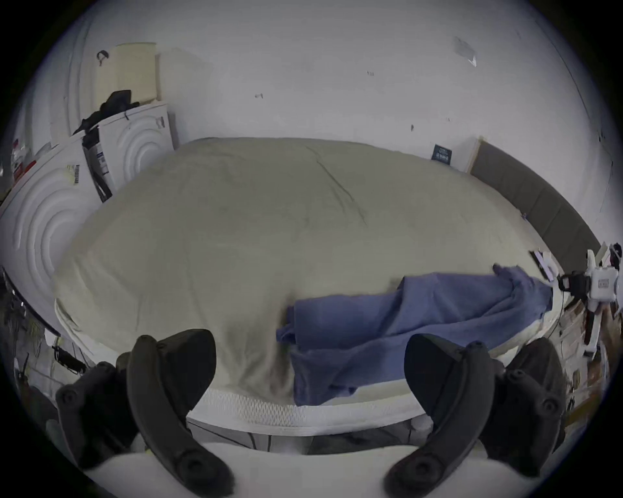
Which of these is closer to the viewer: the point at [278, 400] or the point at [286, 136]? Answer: The point at [278, 400]
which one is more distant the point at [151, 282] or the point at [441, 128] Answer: The point at [441, 128]
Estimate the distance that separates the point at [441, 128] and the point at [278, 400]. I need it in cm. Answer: Roughly 155.8 cm
